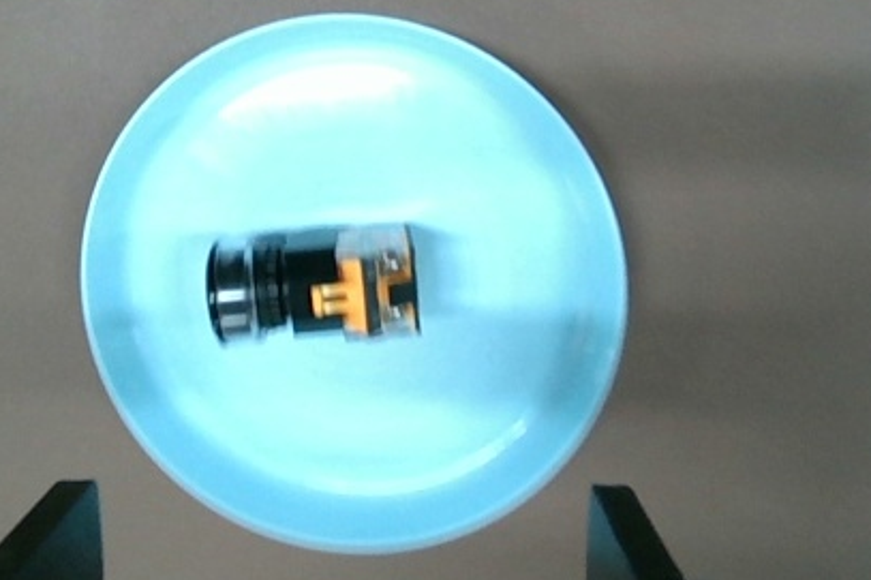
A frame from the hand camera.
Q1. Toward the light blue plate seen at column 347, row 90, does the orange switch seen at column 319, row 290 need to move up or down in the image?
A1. Up.

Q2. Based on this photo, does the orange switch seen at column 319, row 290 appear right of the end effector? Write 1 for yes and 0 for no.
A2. 0

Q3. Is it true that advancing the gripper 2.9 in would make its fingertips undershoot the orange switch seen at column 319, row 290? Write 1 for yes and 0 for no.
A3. 1

